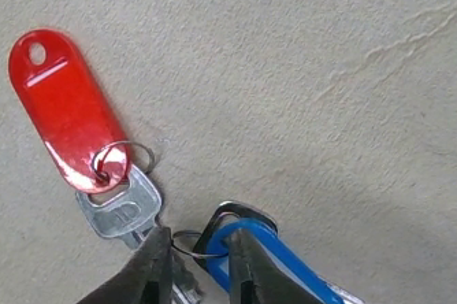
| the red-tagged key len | 2 in |
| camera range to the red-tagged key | 6 in |
